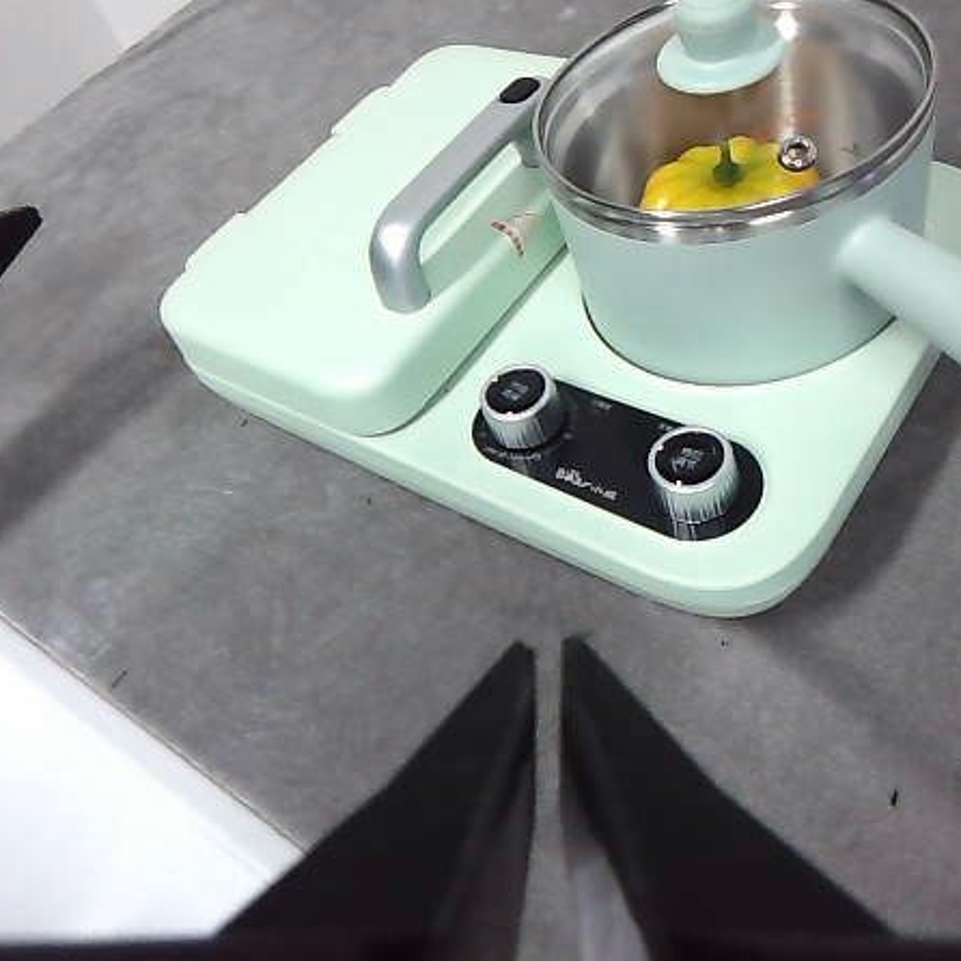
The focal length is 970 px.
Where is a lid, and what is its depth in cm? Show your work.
Location: (753, 61)
Edge pixels: (543, 155), (932, 47)
Size in the image = √((932 − 543)² + (155 − 47)²) = 404 px
True size ≈ 15.2 cm
Depth = focal length × true size / size in the image = 970 × 15.2 / 404 = 36.5 cm
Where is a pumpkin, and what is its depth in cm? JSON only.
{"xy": [725, 179], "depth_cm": 39.8}
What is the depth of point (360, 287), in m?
0.46
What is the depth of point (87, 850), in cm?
40.9
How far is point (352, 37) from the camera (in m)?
0.81
